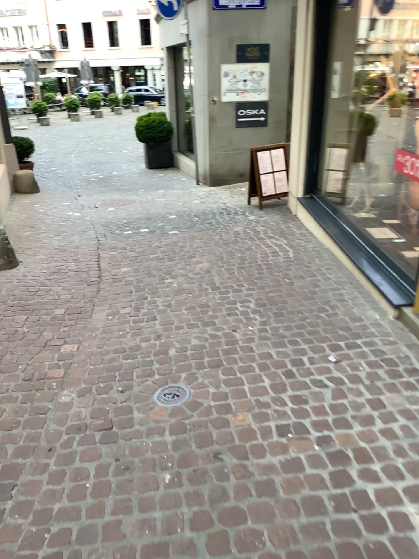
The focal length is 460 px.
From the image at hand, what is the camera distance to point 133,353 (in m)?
2.98

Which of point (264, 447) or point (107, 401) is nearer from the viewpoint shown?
point (264, 447)

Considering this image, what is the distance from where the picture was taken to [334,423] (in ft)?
7.31

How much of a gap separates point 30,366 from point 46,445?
78cm

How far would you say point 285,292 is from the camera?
147 inches

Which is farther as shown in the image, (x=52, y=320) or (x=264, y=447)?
(x=52, y=320)

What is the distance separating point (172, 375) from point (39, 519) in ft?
3.55

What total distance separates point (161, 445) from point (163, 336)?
3.55ft

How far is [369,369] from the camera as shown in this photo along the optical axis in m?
2.64

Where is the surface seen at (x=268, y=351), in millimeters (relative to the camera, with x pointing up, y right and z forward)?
(-489, 375, 2900)

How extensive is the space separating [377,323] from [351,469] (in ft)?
4.60

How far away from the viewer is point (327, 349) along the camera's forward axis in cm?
287

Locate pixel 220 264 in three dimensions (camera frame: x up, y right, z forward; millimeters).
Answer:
(88, 114, 4477)

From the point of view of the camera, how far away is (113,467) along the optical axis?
6.70ft

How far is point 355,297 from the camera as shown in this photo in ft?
11.7

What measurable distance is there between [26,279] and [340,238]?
2974 millimetres

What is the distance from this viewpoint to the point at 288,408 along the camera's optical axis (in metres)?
2.36

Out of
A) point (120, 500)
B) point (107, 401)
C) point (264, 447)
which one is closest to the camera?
point (120, 500)

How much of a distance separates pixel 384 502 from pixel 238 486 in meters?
0.57

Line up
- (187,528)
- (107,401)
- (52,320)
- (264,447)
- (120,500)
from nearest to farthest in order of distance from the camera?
(187,528), (120,500), (264,447), (107,401), (52,320)

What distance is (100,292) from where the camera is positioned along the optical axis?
397cm

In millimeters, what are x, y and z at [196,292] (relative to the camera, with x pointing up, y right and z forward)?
(-160, -101, 3852)

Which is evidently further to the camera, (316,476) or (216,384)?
(216,384)
